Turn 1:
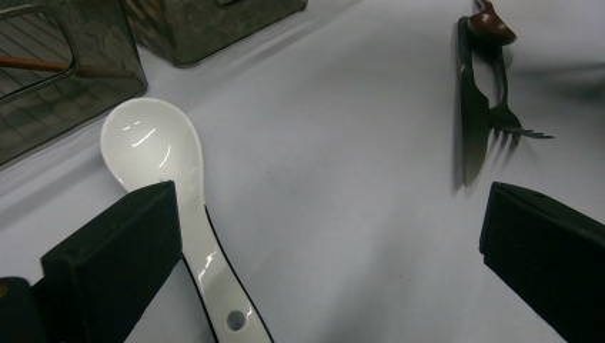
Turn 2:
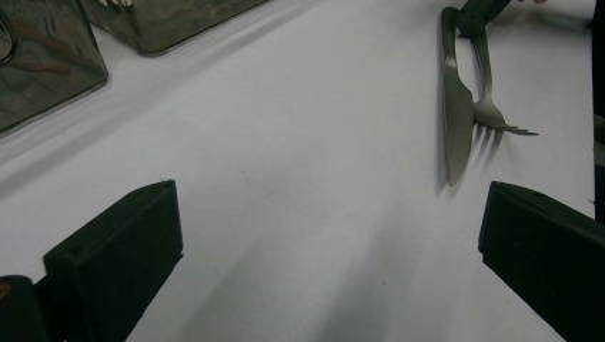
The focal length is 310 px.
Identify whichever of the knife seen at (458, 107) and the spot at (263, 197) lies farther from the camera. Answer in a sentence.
That's the knife seen at (458, 107).

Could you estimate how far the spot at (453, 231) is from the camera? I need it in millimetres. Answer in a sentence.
The spot at (453, 231) sits about 149 millimeters away.

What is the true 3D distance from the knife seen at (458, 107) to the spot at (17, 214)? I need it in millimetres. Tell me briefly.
237 millimeters

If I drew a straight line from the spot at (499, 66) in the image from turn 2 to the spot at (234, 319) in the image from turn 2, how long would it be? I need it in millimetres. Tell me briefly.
Approximately 273 millimeters.

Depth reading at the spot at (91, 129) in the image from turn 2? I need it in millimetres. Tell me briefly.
Roughly 154 millimeters from the viewpoint.

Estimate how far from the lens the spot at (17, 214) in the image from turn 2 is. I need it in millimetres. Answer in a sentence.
It's roughly 123 millimeters from the lens.

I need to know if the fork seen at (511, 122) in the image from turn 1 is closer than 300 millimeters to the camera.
Yes.

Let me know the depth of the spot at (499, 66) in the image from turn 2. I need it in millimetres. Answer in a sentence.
The depth is 253 millimeters.

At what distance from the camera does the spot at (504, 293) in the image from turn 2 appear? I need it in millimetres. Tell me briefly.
Estimated at 133 millimeters.

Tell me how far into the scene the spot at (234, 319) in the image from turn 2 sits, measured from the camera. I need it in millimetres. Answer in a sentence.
The depth is 112 millimeters.

